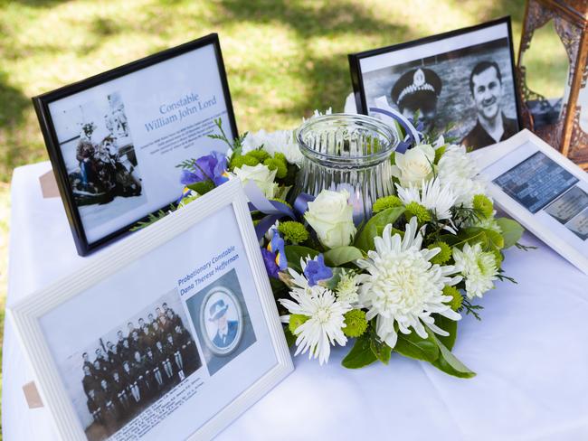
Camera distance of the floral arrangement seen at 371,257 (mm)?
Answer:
1096 mm
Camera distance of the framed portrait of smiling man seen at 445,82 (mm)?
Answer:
1515 mm
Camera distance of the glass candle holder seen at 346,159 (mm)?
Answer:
1132 mm
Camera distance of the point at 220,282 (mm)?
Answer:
1071 mm
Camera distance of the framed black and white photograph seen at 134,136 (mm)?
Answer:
1328 mm
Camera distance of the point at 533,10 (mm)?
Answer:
1600 mm
